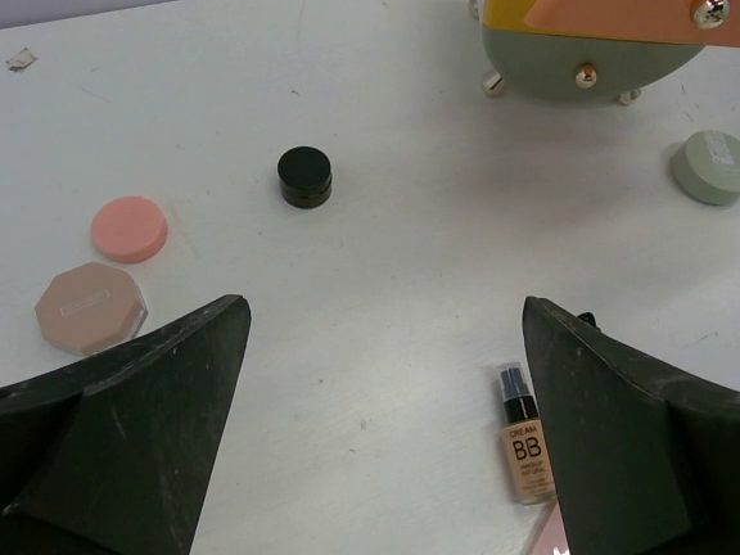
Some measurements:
Input: Please report the left/right offset of the beige octagonal case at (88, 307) from the gripper. Give it in cm.
Output: Left 21.9cm.
Input: Is the pink round puck located at the right of the gripper, in this picture? Reply YES or NO.
Output: NO.
Input: Tell me the distance from the viewpoint to the pink round puck. Give it in cm.
Output: ~40.3cm.
Input: Guess how far the beige octagonal case is from the lens. Give it in cm.
Output: ~35.6cm.
